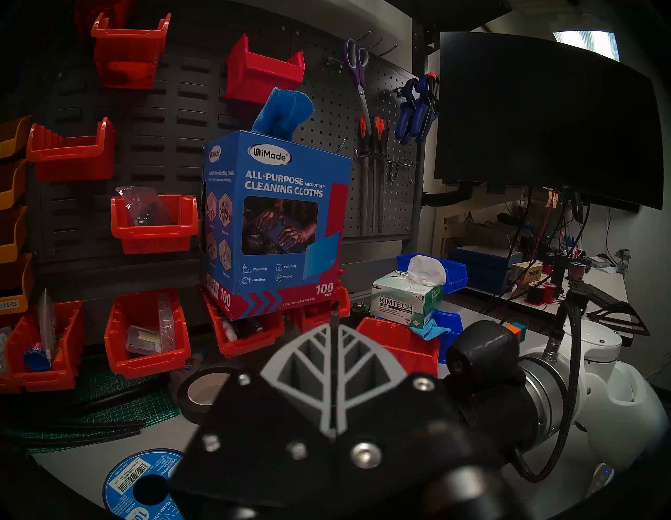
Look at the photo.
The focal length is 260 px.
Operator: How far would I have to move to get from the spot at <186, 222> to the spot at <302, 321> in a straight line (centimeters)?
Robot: 23.7 cm
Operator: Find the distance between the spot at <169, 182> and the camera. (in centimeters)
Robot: 42.0 cm
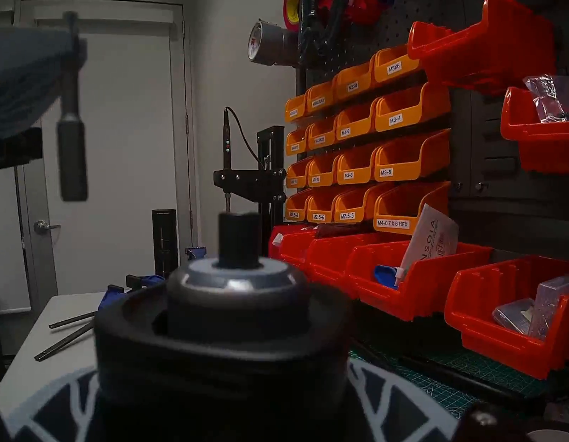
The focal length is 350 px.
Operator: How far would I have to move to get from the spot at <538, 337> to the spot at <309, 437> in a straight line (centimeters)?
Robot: 28.9 cm
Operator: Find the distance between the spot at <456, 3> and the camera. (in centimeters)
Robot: 49.8 cm
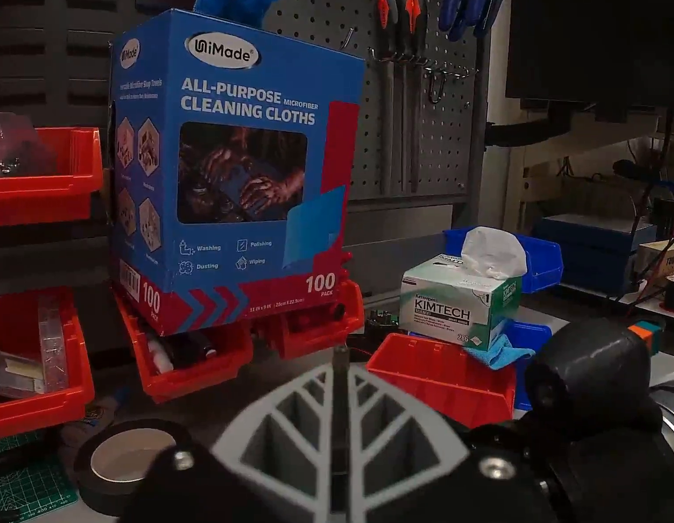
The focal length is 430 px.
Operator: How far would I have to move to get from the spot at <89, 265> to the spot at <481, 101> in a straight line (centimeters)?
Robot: 71.3 cm
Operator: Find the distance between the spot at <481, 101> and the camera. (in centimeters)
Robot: 79.5 cm
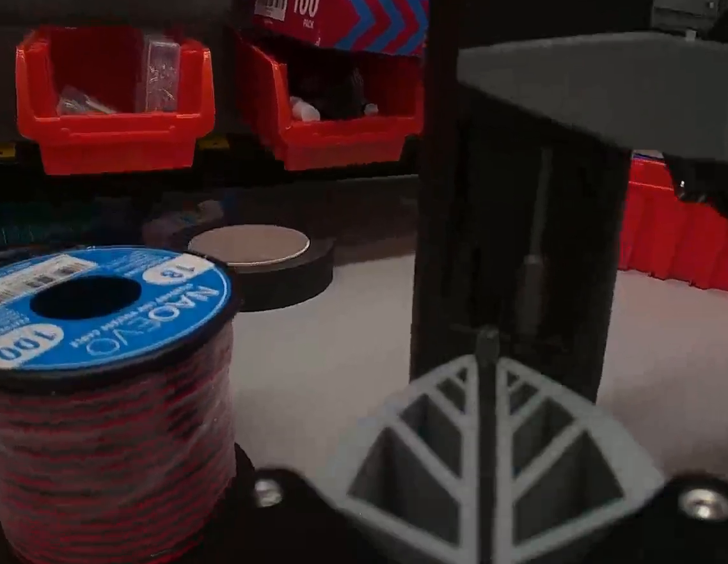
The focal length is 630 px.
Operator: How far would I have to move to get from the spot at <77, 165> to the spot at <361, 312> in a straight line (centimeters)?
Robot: 18.6 cm
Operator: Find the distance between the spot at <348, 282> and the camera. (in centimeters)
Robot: 44.2 cm
